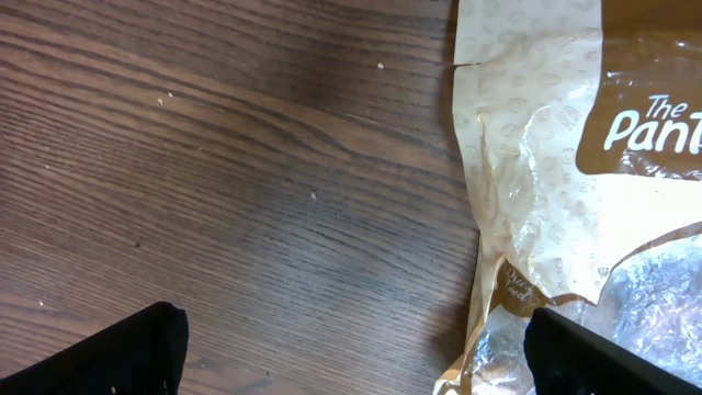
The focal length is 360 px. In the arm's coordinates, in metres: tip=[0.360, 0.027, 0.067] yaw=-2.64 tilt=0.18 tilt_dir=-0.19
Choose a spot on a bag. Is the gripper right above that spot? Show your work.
Bag: pixel (578, 77)
Spot straight below the gripper: (372, 218)
Gap right in the image: about 0.065 m
Gap up in the image: about 0.062 m
Image right, in the arm's axes = (cos(yaw), sin(yaw)) = (cos(-2.64), sin(-2.64)) = (-0.877, -0.481)
Image up, in the arm's axes = (-sin(yaw), cos(yaw)) = (0.481, -0.877)
Move = gap right * image right + gap up * image up = 0.065 * (-0.877, -0.481) + 0.062 * (0.481, -0.877) = (-0.027, -0.086) m
New position = tip + move = (0.360, 0.027) + (-0.027, -0.086) = (0.333, -0.059) m
Distance to move = sqrt((-0.027)^2 + (-0.086)^2) = 0.090 m
Lined up (within 0.02 m)? 0.090 >= 0.02, so no
